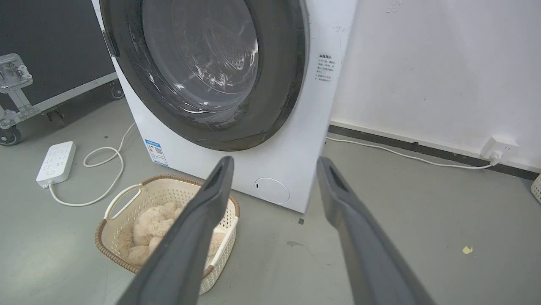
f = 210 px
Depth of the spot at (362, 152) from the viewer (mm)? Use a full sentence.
The photo places the spot at (362, 152) at a depth of 951 millimetres.

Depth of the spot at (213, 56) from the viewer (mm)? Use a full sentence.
The photo places the spot at (213, 56) at a depth of 490 millimetres.

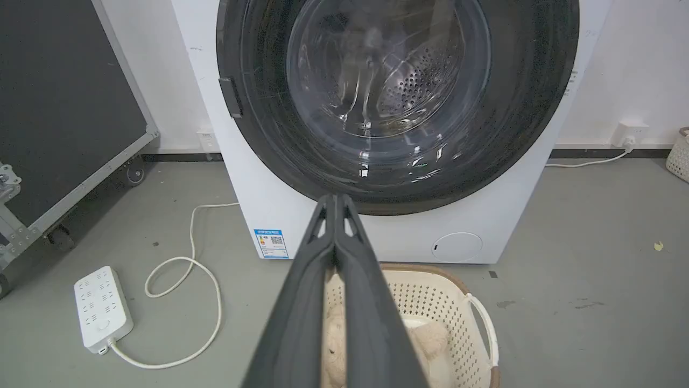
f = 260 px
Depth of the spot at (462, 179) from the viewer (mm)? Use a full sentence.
The photo places the spot at (462, 179) at a depth of 447 millimetres.

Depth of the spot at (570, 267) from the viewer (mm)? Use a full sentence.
The photo places the spot at (570, 267) at a depth of 656 millimetres.

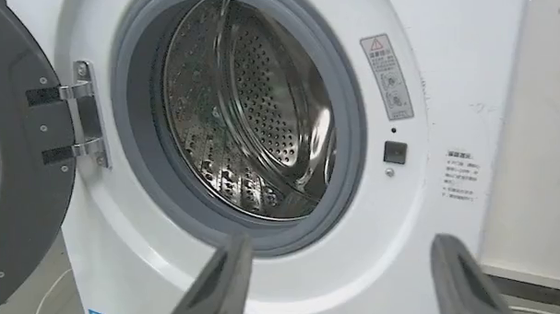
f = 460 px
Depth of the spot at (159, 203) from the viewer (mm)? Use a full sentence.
The photo places the spot at (159, 203) at a depth of 638 millimetres.

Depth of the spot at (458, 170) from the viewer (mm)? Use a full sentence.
The photo places the spot at (458, 170) at a depth of 407 millimetres.

